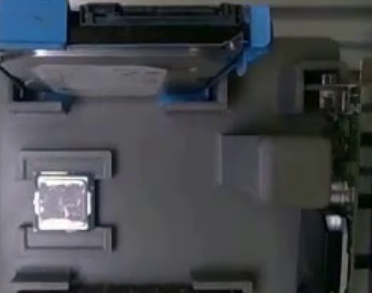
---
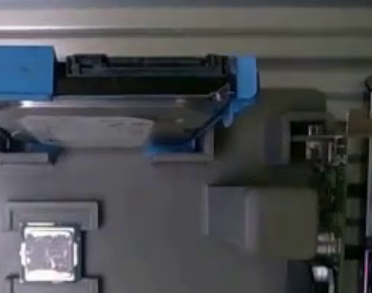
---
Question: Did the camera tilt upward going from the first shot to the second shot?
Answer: yes

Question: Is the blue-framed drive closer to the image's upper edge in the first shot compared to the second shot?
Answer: yes

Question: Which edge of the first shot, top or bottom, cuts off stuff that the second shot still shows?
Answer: top

